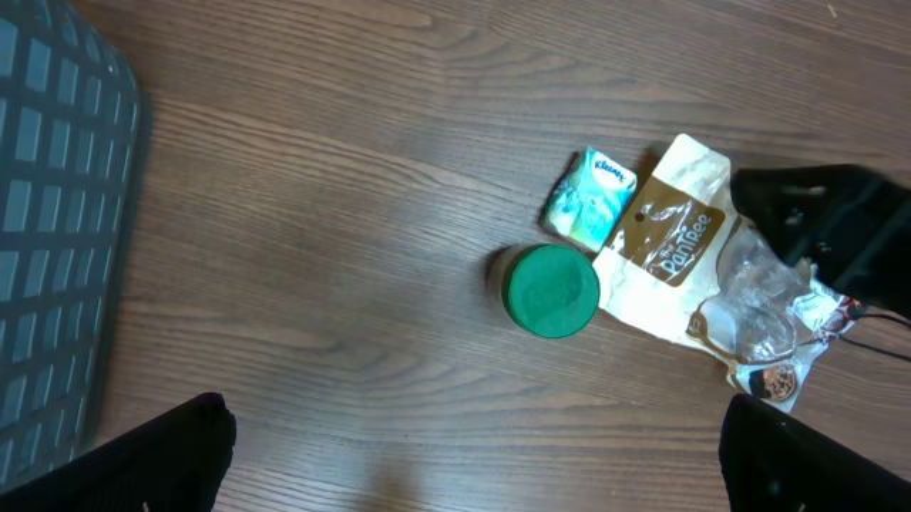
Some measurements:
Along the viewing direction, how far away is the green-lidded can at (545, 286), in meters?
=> The depth is 0.315 meters.
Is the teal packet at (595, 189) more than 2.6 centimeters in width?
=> yep
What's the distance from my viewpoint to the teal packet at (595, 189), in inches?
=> Roughly 14.7 inches.
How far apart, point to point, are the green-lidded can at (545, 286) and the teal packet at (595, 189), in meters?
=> Best guess: 0.108 meters.
